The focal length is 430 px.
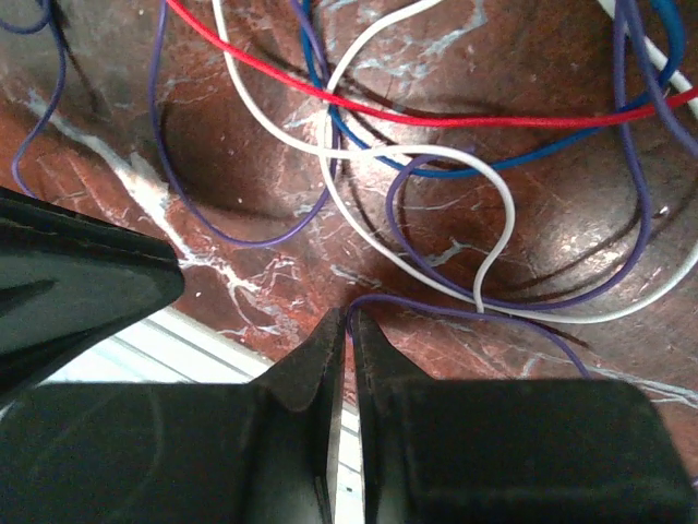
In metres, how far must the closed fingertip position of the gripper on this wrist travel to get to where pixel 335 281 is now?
0.012

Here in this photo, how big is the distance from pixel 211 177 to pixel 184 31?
4.4 centimetres

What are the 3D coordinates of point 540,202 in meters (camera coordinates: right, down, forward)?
(0.048, -0.016, 0.109)

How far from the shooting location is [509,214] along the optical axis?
0.358 ft

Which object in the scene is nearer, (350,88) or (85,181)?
(350,88)

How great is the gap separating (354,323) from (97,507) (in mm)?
101

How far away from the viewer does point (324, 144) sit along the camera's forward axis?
0.121 meters

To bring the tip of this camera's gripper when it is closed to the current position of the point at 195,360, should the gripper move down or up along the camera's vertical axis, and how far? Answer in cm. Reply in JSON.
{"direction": "down", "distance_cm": 2.9}

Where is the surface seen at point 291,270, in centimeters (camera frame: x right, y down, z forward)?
(-2.2, 0.2, 15.4)

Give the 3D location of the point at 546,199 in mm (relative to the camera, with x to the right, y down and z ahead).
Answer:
(49, -17, 107)

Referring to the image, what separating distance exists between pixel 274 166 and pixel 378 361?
2.82 inches

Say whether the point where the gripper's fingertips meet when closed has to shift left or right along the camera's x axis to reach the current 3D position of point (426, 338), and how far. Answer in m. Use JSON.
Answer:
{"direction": "right", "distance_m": 0.031}

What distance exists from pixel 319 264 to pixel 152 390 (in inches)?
4.51

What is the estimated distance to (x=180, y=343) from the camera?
0.207m

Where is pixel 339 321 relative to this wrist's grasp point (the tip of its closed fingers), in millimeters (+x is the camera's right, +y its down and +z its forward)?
(2, -1, -22)

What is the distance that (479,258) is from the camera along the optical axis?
4.86 inches

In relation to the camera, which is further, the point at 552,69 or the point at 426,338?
the point at 426,338

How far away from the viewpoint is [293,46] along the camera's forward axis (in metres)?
0.111

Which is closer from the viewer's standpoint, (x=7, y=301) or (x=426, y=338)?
(x=7, y=301)

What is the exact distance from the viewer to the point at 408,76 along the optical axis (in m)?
0.105

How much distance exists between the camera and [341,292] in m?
0.150

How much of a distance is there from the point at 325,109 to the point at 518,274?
0.071 meters

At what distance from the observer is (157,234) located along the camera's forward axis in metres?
0.171

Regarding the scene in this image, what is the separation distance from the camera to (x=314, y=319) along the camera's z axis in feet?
0.535

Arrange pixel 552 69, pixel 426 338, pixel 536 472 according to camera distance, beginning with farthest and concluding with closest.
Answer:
pixel 426 338 → pixel 552 69 → pixel 536 472

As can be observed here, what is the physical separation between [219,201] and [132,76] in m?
0.047

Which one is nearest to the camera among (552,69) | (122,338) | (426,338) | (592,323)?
(552,69)
